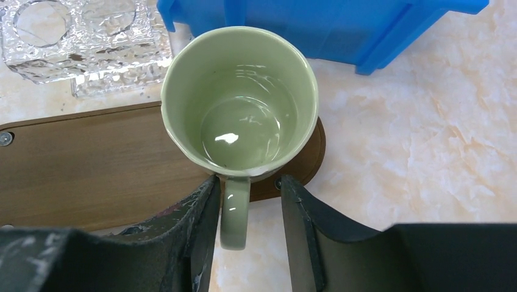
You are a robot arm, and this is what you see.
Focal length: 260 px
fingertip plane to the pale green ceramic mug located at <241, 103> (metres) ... 0.065
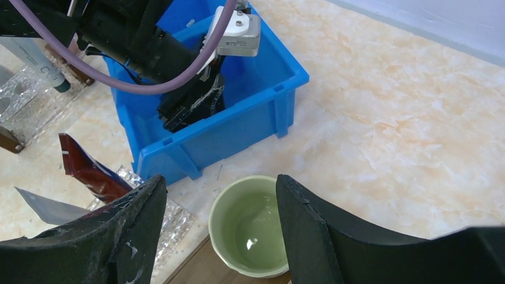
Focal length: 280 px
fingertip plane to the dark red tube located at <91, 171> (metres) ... 0.063
